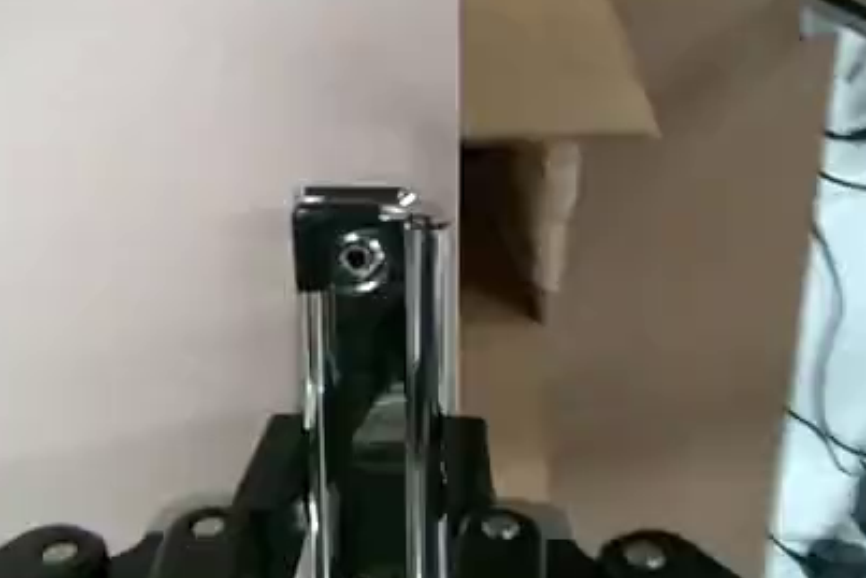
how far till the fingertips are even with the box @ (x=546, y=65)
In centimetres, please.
roughly 24.2 cm
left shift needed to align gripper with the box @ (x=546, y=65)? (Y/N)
N
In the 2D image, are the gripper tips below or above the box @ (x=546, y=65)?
below
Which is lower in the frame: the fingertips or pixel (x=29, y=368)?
the fingertips
